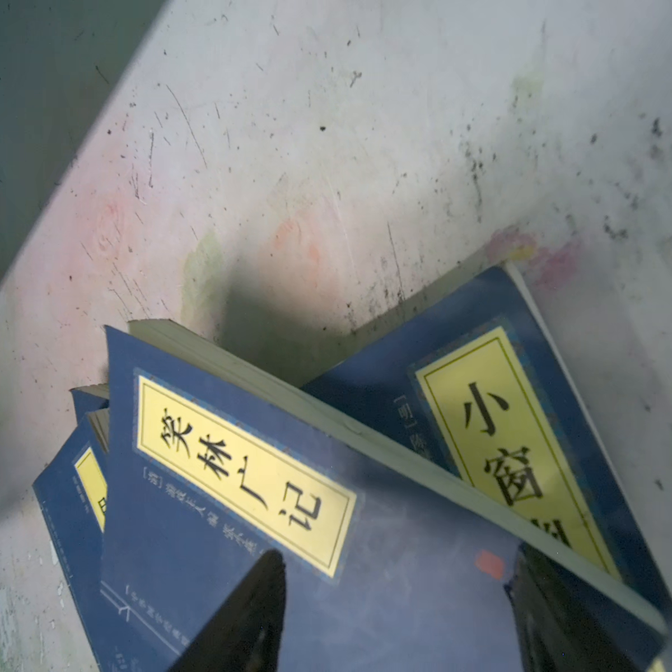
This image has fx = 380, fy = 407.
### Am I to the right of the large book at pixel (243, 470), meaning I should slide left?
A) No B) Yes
B

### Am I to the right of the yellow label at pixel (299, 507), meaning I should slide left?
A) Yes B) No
A

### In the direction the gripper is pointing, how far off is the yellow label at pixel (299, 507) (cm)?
1.7 cm

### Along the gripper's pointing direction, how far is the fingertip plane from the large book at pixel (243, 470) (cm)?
2.8 cm

